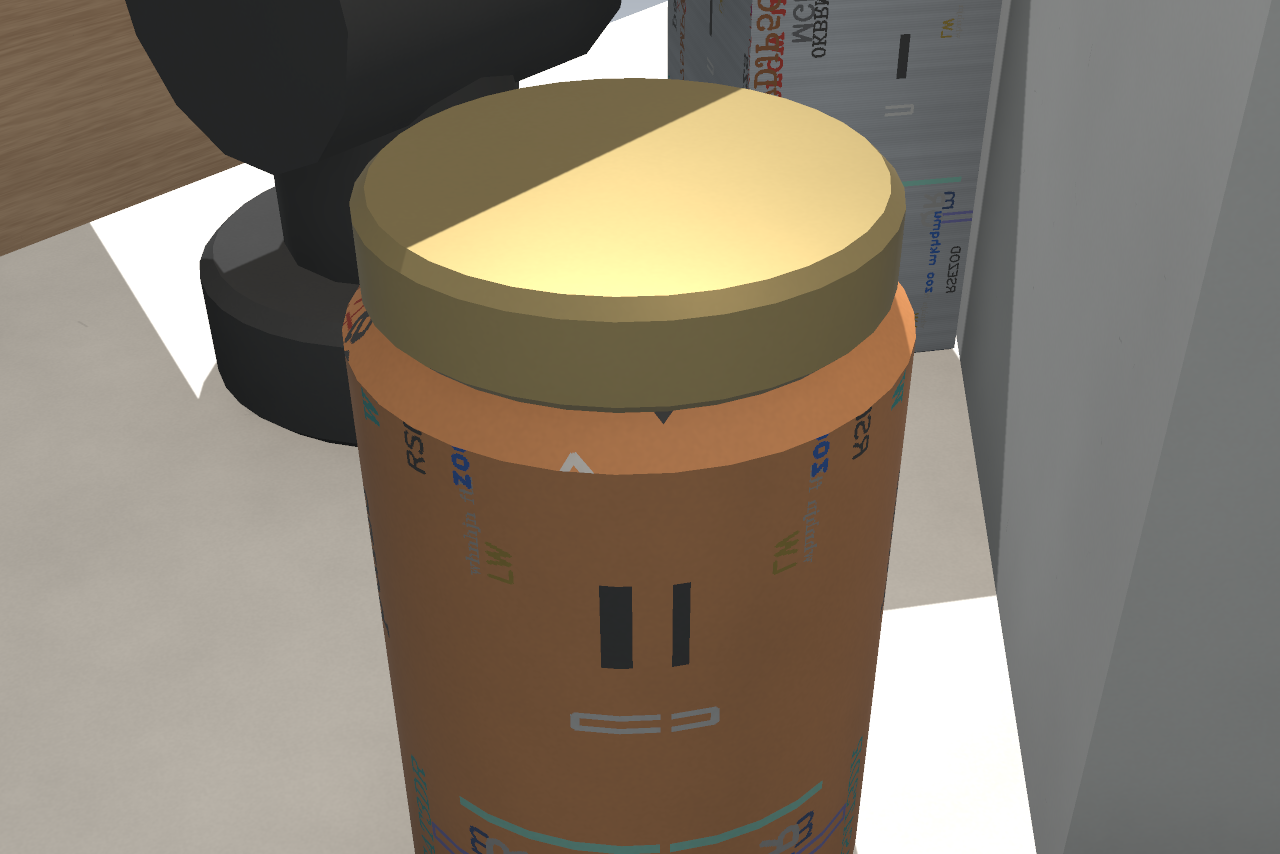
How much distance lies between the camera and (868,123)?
344 millimetres

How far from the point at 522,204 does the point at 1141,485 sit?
0.297 ft

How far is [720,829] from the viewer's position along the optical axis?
19.7 centimetres

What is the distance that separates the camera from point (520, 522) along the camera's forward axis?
6.57 inches

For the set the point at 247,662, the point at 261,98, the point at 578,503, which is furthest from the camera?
the point at 261,98

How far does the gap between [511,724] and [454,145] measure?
7.7cm

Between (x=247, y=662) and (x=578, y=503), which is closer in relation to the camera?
(x=578, y=503)

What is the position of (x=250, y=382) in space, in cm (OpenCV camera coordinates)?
(-9.5, -1.1, 34.9)

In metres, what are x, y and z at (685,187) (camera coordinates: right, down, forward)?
(0.006, -0.030, 0.177)

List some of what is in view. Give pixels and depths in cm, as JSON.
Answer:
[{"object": "jar", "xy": [630, 463], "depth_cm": 16.1}]

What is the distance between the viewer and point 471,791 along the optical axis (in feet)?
0.66

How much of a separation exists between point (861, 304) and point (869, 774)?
4.86 inches

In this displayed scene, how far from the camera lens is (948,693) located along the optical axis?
27.8 centimetres

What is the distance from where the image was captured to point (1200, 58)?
17.4 centimetres

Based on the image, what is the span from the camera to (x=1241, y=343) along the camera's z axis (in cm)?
17.2

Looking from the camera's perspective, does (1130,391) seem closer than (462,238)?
No

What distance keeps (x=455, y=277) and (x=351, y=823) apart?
132mm

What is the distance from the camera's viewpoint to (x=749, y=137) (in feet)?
0.62
